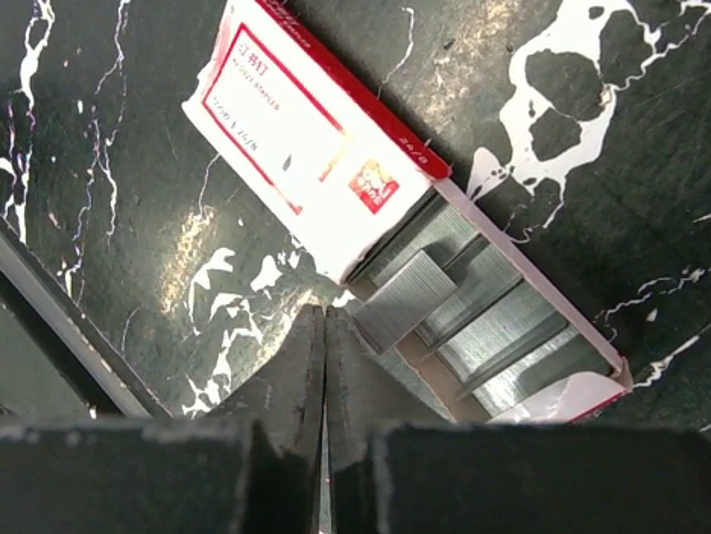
The box near (x=306, y=139) appears at a camera distance of 0.143 m.
Point (x=221, y=219) appears at a camera distance of 0.183 m.
Point (x=356, y=20) appears at a camera distance of 0.138 m.
The z-distance from the camera to point (x=290, y=241) is 0.170 m.
In the comparison between point (x=120, y=508) and point (x=307, y=326), the closer to the camera is point (x=120, y=508).
In this image, the depth of point (x=644, y=239) is roughly 0.121 m.
Along the camera's viewing axis, point (x=530, y=155) is 0.127 m out.
